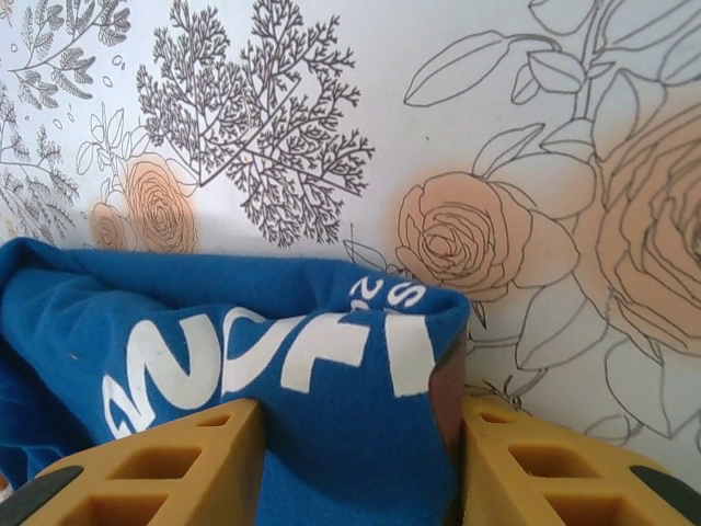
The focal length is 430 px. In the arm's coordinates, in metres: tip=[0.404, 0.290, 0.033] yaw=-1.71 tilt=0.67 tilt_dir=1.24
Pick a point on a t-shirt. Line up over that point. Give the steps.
T-shirt: at (274, 329)
Going straight down, the gripper lands at: (354, 419)
Gap right in the picture ≈ -0.019 m
Gap up in the picture ≈ 0.018 m
Picture right, in the arm's axes = (cos(yaw), sin(yaw)) = (cos(-1.71), sin(-1.71)) = (-0.139, -0.990)
Picture up, in the arm's axes = (-sin(yaw), cos(yaw)) = (0.990, -0.139)
Move = gap right × picture right + gap up × picture up = -0.019 × (-0.139, -0.990) + 0.018 × (0.990, -0.139) = (0.020, 0.016) m
New position = tip + move = (0.404, 0.290) + (0.020, 0.016) = (0.424, 0.306) m
Distance to move = √(0.020² + 0.016²) = 0.026 m
Already lined up (within 0.02 m)? 0.026 ≥ 0.02, so no
